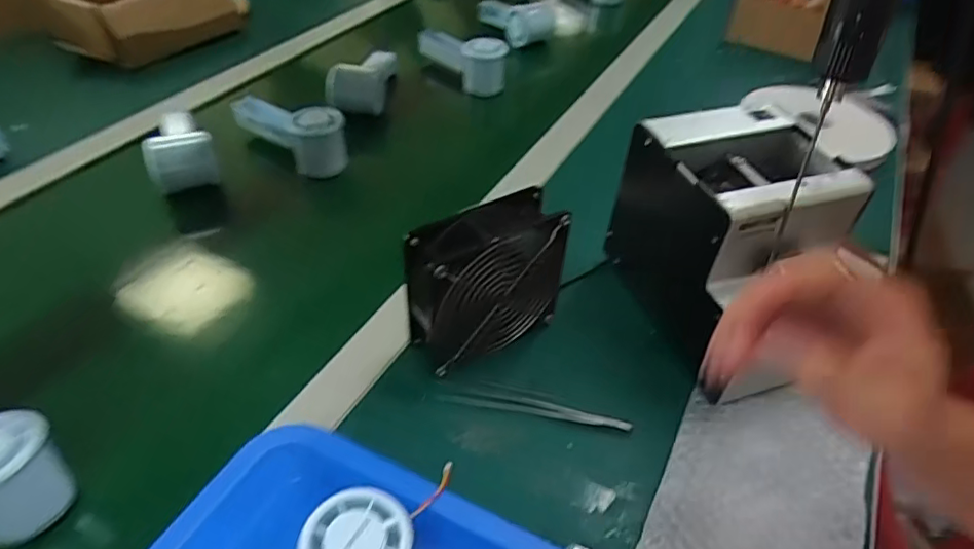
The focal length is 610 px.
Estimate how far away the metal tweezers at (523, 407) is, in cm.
44.9
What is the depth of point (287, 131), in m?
0.665
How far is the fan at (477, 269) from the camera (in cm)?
46.4
